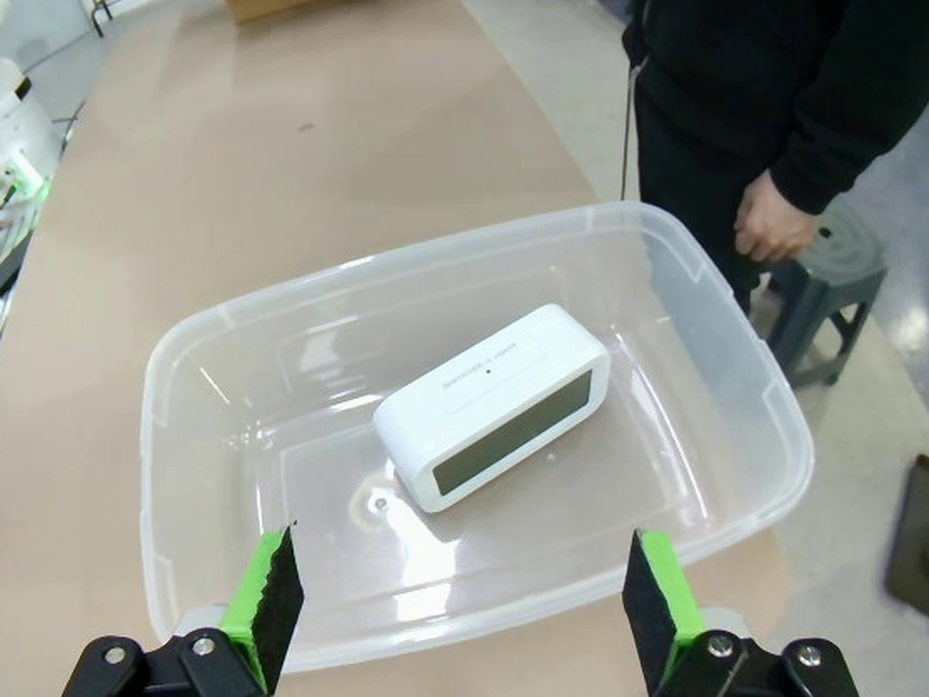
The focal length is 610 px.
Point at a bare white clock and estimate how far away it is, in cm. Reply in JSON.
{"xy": [494, 406], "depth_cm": 31.9}
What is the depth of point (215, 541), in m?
0.347
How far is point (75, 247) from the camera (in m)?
0.568
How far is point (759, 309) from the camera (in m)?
1.310
